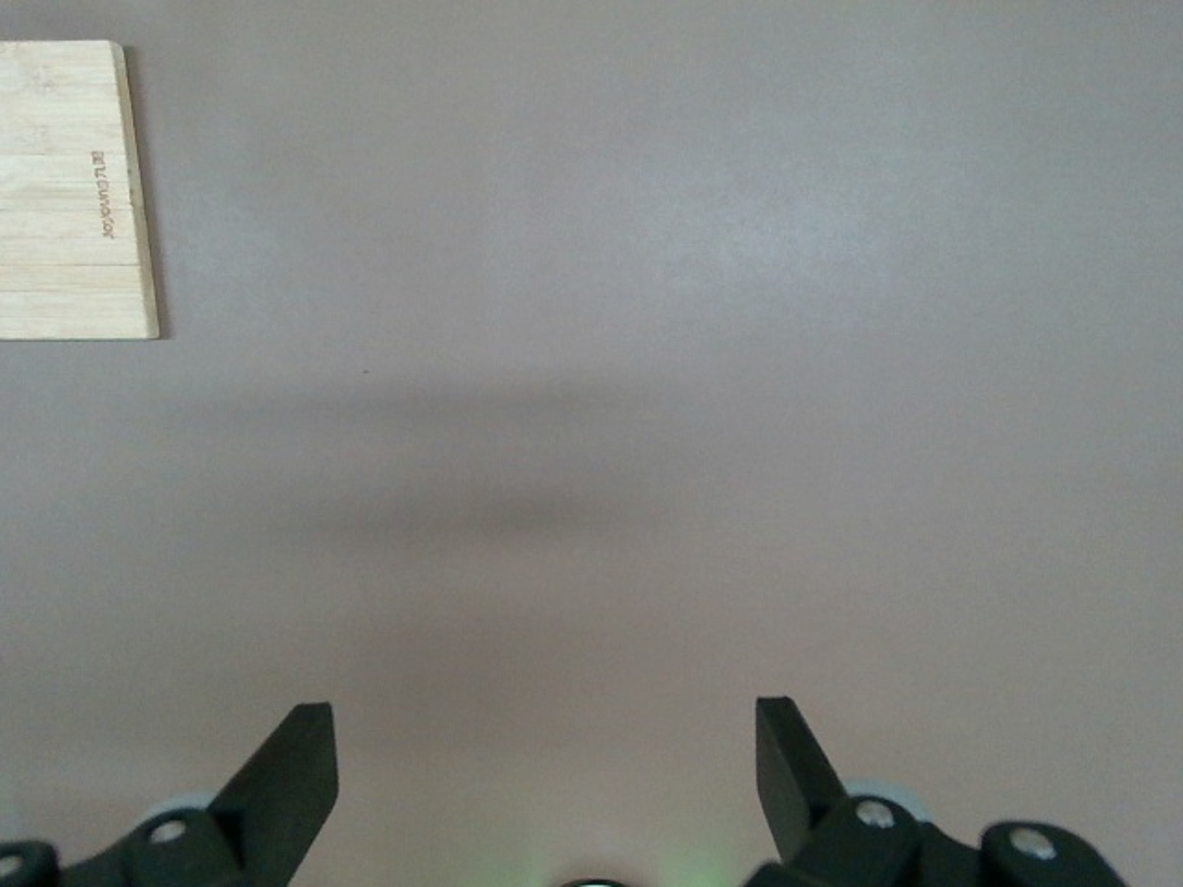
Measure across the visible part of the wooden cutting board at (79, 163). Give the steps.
Physical size ≈ 23.6 cm
Edge pixels: (79, 41), (79, 339)
Size in pixels = 339 − 41 = 298 px
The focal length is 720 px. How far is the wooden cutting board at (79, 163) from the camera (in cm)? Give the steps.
Depth = focal length × physical size ÷ size in pixels = 720 × 23.6 ÷ 298 = 57.0 cm
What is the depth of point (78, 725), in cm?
71.6
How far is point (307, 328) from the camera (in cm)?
61.5
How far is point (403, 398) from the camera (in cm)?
62.2
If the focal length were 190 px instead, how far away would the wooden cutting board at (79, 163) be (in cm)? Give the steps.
Depth = focal length × physical size ÷ size in pixels = 190 × 23.6 ÷ 298 = 15.0 cm
